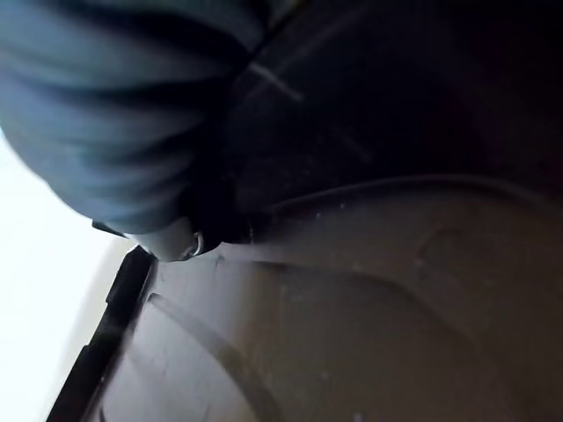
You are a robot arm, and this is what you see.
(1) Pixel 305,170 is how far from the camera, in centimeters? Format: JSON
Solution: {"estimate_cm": 9.4}
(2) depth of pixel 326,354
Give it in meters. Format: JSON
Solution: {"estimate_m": 0.084}
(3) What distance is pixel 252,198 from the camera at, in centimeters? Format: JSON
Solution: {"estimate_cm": 11.0}
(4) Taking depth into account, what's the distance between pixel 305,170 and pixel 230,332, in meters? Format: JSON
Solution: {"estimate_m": 0.076}
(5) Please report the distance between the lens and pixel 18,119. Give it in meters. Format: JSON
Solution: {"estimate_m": 0.069}
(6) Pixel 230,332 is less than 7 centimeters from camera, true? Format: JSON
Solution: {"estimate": false}
